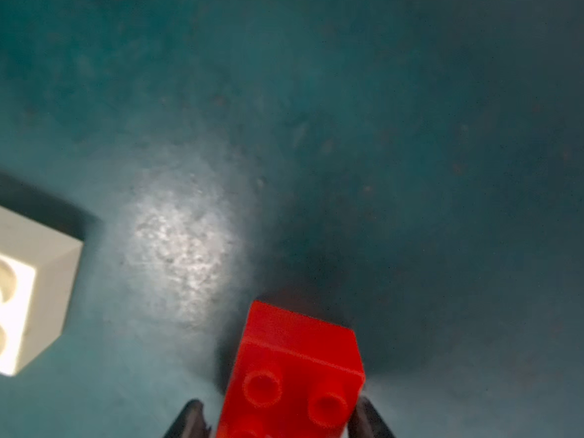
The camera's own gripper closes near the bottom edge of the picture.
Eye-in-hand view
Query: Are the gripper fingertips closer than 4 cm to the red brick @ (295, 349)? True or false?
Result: true
